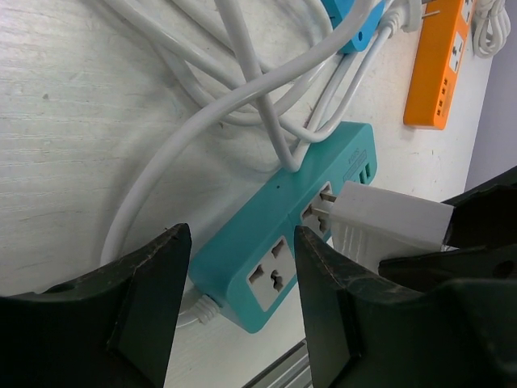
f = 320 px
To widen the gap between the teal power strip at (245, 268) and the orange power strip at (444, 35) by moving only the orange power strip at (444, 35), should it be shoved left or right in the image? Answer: right
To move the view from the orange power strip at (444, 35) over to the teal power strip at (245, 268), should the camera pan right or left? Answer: left
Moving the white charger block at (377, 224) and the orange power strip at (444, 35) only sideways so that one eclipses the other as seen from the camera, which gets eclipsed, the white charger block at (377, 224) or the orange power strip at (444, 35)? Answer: the orange power strip
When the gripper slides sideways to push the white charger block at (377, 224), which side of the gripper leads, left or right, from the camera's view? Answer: right
